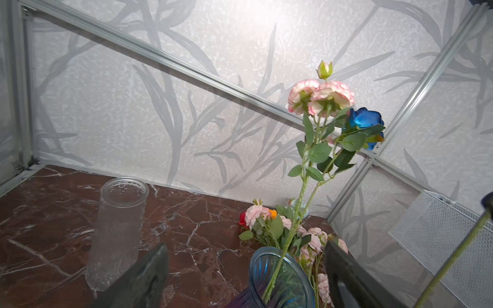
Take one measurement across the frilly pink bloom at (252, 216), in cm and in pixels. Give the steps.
Actual size: about 7.4 cm
Edge pixels: (245, 222), (264, 207)
Size in the image = sqrt((264 - 245)^2 + (222 - 207)^2) = 24 px
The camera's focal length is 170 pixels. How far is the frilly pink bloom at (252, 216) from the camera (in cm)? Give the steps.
Distance from the camera = focal length * actual size / size in the image = 170 * 7.4 / 24 = 52.4 cm
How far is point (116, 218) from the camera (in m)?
0.271
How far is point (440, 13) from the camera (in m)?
0.596
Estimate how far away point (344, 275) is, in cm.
7.3
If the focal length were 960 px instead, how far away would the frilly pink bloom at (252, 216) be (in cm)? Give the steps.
Distance from the camera = focal length * actual size / size in the image = 960 * 7.4 / 24 = 296.0 cm
